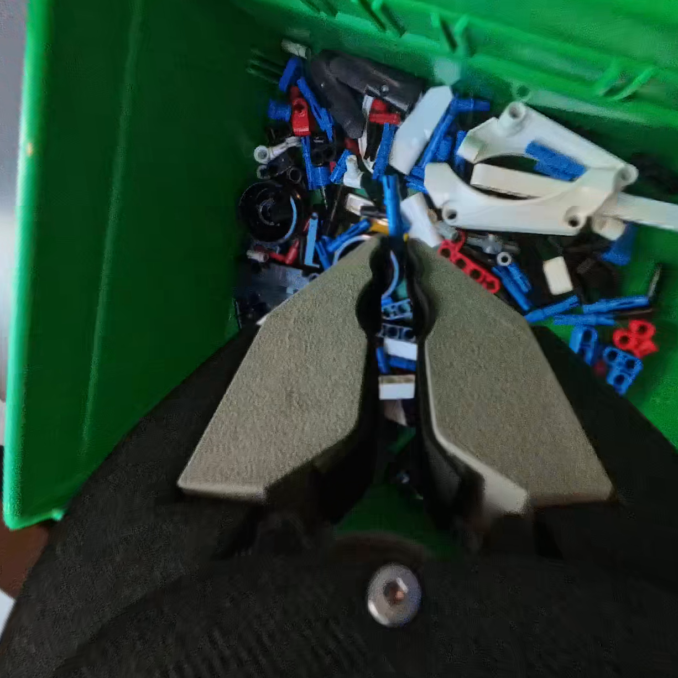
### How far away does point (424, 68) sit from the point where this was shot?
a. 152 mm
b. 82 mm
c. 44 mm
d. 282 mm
a.

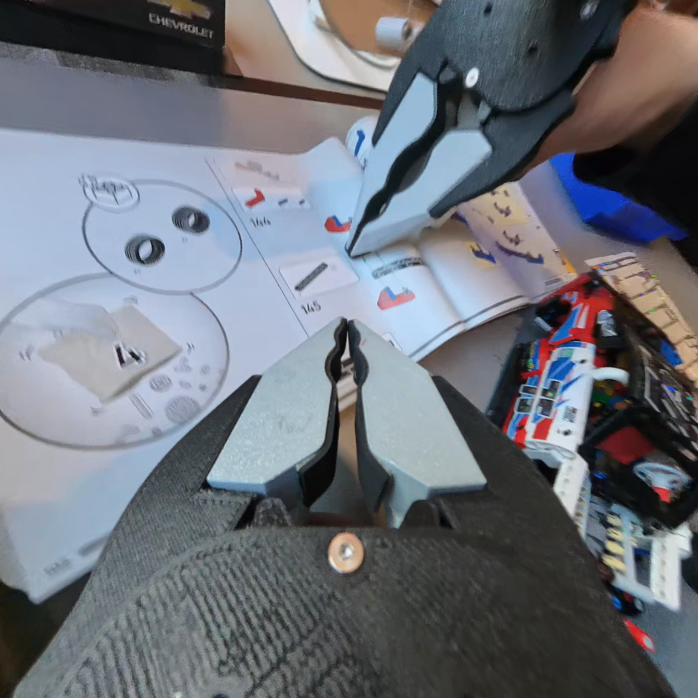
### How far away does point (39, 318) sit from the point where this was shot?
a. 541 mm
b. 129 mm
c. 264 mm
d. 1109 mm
b.

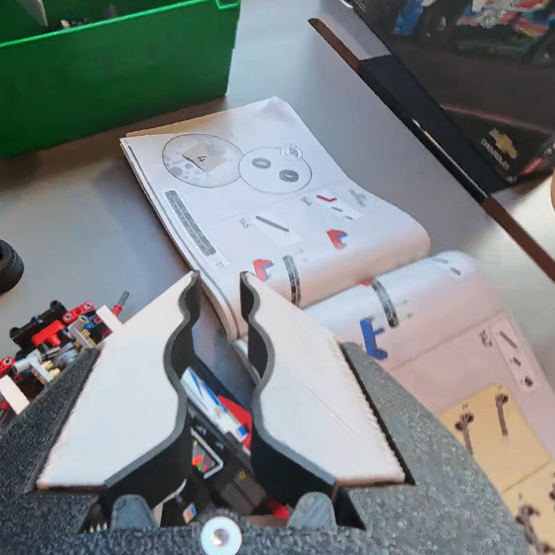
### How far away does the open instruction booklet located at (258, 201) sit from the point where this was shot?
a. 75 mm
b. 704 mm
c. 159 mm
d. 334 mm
d.

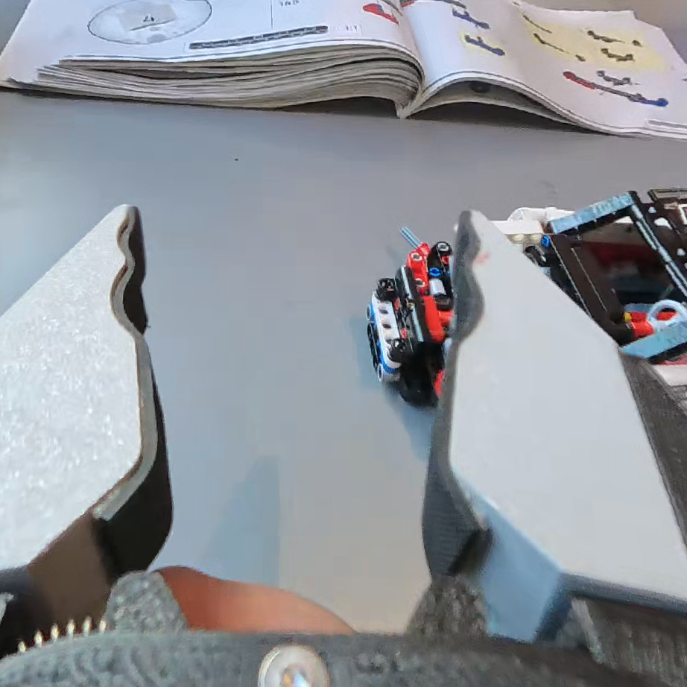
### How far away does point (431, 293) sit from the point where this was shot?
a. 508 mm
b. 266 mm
b.

